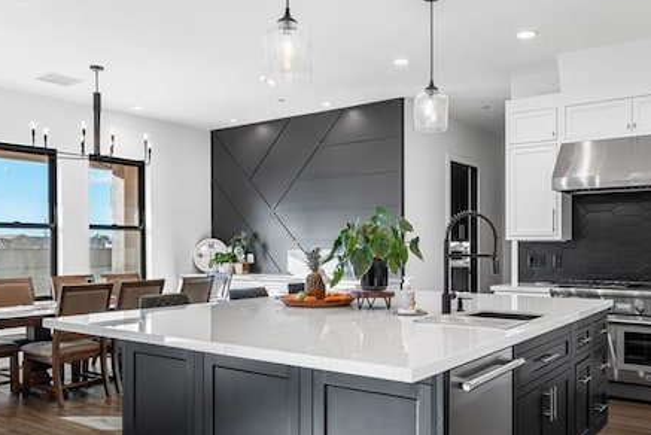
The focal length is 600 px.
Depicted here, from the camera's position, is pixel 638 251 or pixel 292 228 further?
pixel 292 228

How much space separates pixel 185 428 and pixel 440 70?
4058 millimetres

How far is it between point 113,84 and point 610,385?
5.26 metres

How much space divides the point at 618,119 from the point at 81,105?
18.3 ft

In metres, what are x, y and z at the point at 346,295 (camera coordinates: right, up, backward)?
(0.12, -0.44, -3.30)

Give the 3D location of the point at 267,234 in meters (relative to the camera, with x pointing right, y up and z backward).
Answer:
(-0.73, -0.22, -7.66)

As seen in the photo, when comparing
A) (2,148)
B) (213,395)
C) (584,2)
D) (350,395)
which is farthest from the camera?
(2,148)

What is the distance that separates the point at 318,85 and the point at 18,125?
315 centimetres

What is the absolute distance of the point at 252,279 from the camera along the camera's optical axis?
723 cm

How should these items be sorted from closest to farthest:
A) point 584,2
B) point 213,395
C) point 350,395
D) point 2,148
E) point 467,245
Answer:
point 350,395 → point 213,395 → point 584,2 → point 2,148 → point 467,245

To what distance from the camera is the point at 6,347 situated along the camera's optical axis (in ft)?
15.8

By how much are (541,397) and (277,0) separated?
2.94 m

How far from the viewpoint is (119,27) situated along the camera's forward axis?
4.52 meters

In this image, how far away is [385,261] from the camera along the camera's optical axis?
306 centimetres

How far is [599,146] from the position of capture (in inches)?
186

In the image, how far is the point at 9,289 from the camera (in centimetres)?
562

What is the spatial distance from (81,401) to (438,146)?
4513 mm

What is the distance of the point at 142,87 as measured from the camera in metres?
6.19

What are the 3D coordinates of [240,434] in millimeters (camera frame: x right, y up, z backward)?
(-322, -827, -2266)

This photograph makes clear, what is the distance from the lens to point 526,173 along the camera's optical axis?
522cm

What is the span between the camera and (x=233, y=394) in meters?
2.30

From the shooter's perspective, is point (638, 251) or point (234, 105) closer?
point (638, 251)
